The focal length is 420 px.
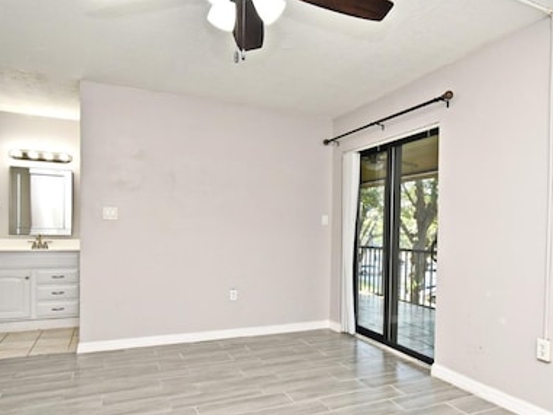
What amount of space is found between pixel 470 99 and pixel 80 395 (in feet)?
11.5

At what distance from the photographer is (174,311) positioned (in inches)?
168

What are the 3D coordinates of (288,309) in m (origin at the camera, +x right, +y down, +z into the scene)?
(0.15, 1.18, 4.70)

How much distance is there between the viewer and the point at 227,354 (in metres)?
3.83

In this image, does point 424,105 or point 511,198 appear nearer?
point 511,198

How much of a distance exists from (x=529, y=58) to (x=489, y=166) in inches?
27.8

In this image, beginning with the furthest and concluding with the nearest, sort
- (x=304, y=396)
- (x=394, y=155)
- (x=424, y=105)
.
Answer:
1. (x=394, y=155)
2. (x=424, y=105)
3. (x=304, y=396)

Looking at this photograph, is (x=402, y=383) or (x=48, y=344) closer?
(x=402, y=383)

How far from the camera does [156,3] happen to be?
265 cm

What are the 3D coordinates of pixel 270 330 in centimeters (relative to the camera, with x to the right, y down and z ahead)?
(-5, 138, 458)

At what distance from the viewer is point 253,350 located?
3.95 meters

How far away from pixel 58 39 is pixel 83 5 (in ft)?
2.07

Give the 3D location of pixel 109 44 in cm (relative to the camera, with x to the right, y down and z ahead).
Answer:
(-118, -117, 325)

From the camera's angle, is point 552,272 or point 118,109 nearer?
point 552,272

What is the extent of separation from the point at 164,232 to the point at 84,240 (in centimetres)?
71

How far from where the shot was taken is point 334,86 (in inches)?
153

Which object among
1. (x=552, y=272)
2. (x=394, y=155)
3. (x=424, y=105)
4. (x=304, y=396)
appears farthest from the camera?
(x=394, y=155)

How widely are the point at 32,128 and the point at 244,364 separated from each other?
4.06m

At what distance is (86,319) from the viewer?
13.1ft

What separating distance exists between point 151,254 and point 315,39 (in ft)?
8.44

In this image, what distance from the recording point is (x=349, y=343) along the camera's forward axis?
4152 mm

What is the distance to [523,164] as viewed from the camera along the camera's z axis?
2563mm

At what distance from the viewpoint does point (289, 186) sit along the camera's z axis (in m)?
4.81
